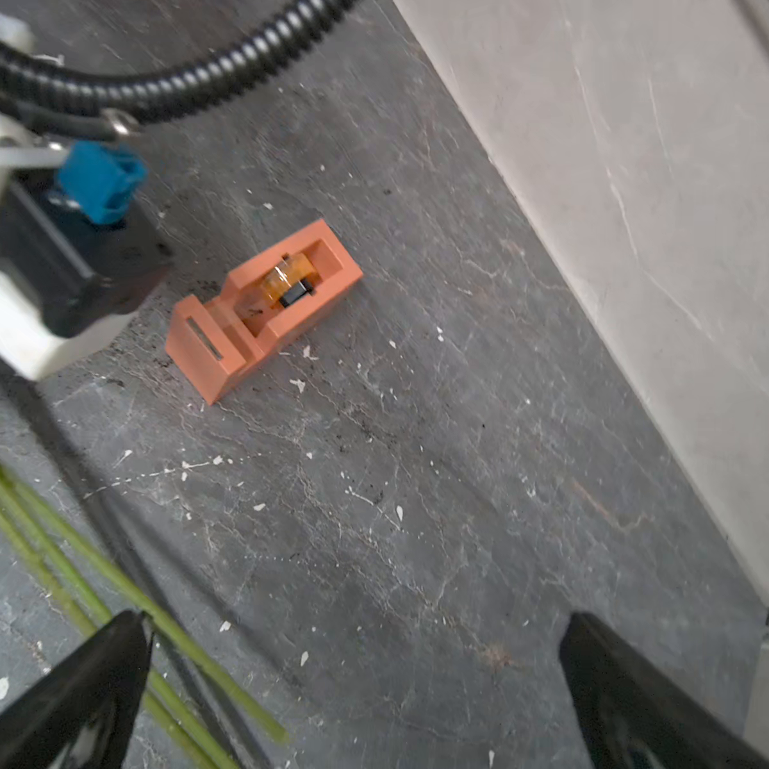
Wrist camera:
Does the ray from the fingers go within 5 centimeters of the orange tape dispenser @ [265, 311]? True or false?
False.
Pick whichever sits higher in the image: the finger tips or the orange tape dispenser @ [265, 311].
The orange tape dispenser @ [265, 311].
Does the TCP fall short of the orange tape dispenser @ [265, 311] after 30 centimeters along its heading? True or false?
False.
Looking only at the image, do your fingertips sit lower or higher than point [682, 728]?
Higher.
